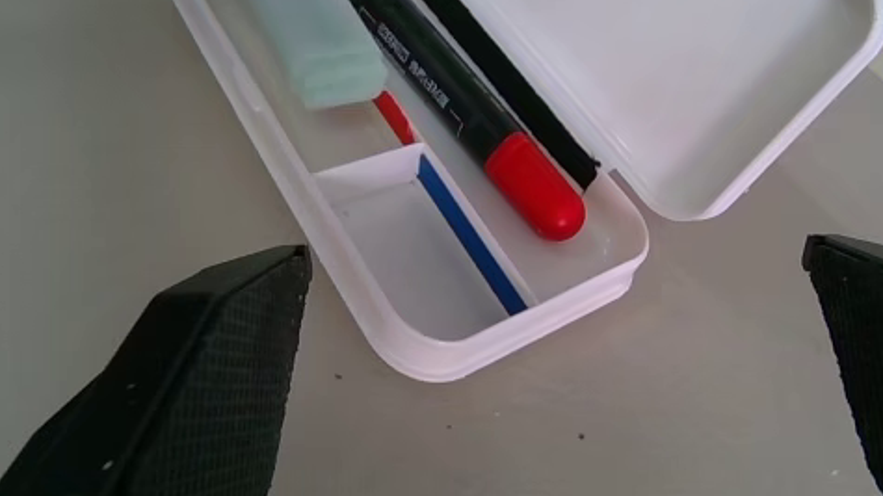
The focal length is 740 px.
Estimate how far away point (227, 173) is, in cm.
21.7
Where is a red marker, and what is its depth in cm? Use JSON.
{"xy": [411, 43], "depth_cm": 24.7}
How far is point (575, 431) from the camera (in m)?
0.192
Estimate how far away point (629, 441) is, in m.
0.194
